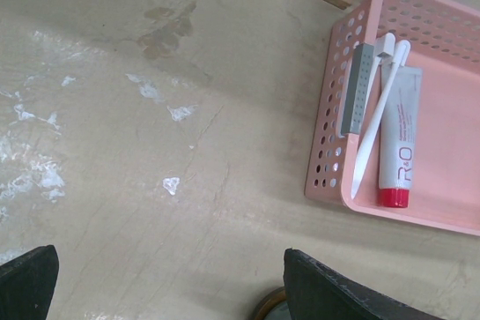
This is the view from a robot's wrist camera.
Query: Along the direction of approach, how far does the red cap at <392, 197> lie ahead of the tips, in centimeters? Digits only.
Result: 18.5
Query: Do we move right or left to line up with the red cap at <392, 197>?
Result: right
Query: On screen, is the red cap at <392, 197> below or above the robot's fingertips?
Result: above
